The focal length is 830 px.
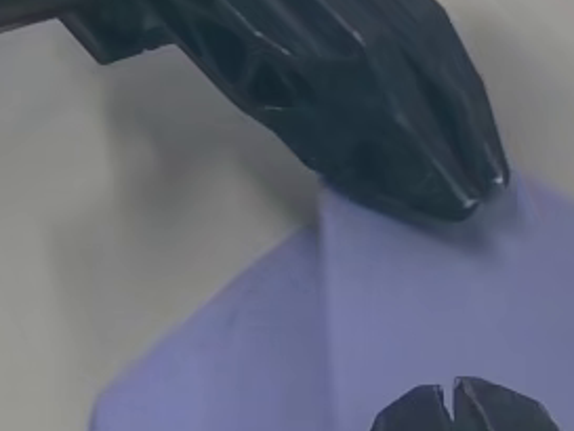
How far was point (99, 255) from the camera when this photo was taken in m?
0.171

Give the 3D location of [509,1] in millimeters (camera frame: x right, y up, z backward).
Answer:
(60, 57, -223)

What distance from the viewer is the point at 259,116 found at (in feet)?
0.464

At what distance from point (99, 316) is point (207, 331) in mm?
26

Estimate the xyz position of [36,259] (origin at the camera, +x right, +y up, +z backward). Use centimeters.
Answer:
(-5.1, -0.9, -17.5)

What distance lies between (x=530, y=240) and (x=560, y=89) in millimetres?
64

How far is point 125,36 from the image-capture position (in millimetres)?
154

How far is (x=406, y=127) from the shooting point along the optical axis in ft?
0.418

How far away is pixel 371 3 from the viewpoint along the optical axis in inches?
5.18

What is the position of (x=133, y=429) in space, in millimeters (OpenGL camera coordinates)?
(-25, -35, -134)

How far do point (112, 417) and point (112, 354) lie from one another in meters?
0.015

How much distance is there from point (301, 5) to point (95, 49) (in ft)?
0.148

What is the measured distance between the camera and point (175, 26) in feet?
0.467

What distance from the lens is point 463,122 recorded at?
130mm

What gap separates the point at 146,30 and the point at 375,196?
5.0cm

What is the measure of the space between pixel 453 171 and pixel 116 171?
8.7 cm

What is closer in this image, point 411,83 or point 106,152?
point 411,83

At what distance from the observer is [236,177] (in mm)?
176

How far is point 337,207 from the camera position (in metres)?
0.153
